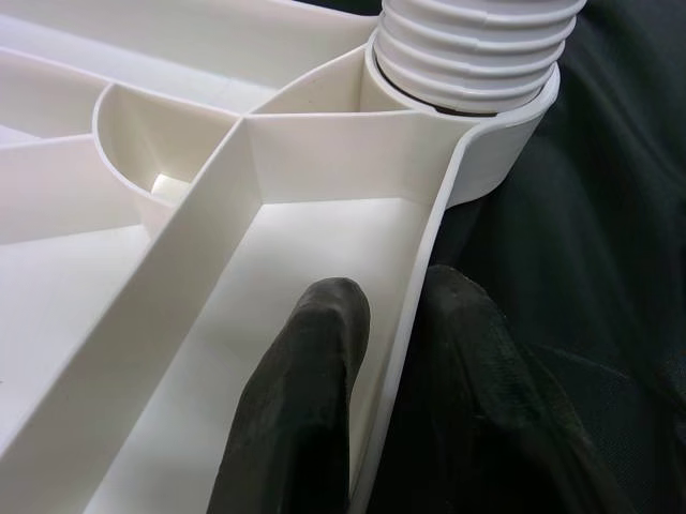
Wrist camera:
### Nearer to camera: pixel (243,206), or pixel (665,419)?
pixel (665,419)

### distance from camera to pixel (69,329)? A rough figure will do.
14 centimeters

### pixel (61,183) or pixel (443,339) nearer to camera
pixel (443,339)

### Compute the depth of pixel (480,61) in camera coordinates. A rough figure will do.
11 centimeters

